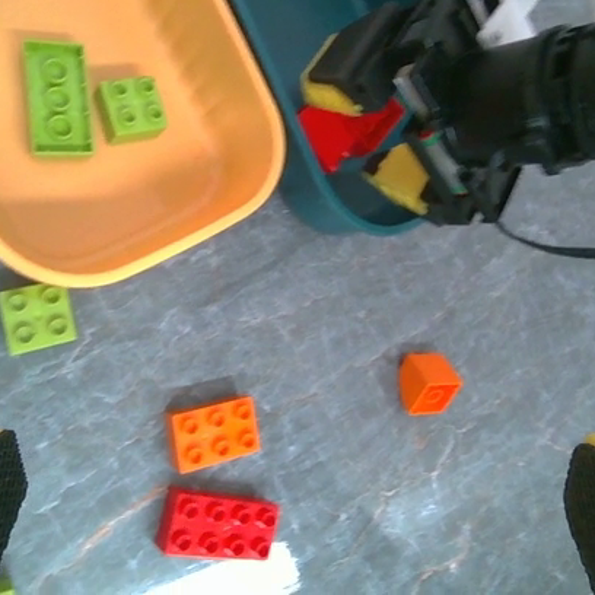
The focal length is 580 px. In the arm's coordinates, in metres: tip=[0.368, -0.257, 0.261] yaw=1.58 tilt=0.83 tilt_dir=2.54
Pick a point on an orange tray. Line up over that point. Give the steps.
Orange tray: pixel (223, 86)
Going straight down, the gripper lands at: (53, 393)
Error right in the image ≈ 0.075 m
Error up in the image ≈ 0.172 m
Image right, in the arm's axes = (cos(yaw), sin(yaw)) = (cos(1.58), sin(1.58)) = (-0.009, 1.000)
Image up, in the arm's axes = (-sin(yaw), cos(yaw)) = (-1.000, -0.009)
Move = error right × image right + error up × image up = 0.075 × (-0.009, 1.000) + 0.172 × (-1.000, -0.009) = (-0.173, 0.073) m
New position = tip + move = (0.368, -0.257) + (-0.173, 0.073) = (0.195, -0.184) m
Distance to move = √((-0.173)² + 0.073²) = 0.188 m
Already lined up (within 0.02 m)? 0.188 ≥ 0.02, so no
